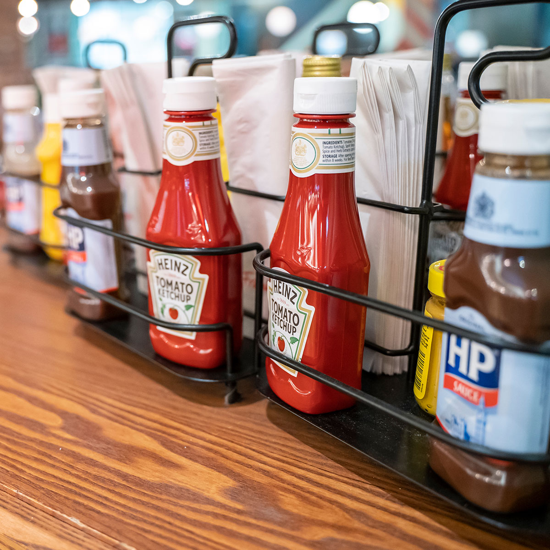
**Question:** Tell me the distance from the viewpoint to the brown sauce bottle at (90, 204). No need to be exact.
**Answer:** About 0.65 m from the camera.

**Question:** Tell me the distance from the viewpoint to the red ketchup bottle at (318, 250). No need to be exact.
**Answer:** About 0.51 m from the camera.

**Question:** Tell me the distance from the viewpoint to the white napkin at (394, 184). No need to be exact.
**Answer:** About 0.53 m from the camera.

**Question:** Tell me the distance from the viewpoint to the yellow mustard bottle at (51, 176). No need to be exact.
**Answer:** About 0.79 m from the camera.

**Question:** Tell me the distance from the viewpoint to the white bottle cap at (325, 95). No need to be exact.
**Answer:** About 0.48 m from the camera.

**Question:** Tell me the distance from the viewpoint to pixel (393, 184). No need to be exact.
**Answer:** About 0.53 m from the camera.

